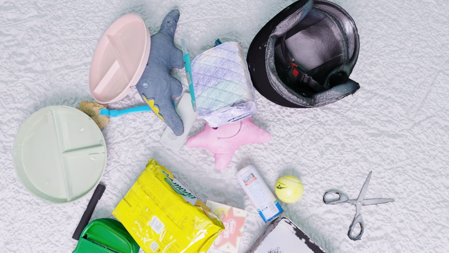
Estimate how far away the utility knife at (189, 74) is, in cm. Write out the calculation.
Edge pixels: (183, 38), (196, 110)
Real size across the line of sight ≈ 18.4 cm
Size in the image = √((196 − 183)² + (110 − 38)²) = 73 px
Focal length ≈ 320 px
Depth = focal length × real size ÷ size in the image = 320 × 18.4 ÷ 73 = 80.7 cm
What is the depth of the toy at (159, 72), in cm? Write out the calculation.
Edge pixels: (177, 9), (177, 135)
Real size across the line of sight ≈ 31.7 cm
Size in the image = 135 − 9 = 126 px
Depth = focal length × real size ÷ size in the image = 320 × 31.7 ÷ 126 = 80.5 cm
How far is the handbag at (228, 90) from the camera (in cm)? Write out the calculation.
Edge pixels: (212, 47), (233, 122)
Real size across the line of sight ≈ 18.3 cm
Size in the image = √((233 − 212)² + (122 − 47)²) = 78 px
Depth = focal length × real size ÷ size in the image = 320 × 18.3 ÷ 78 = 75.1 cm
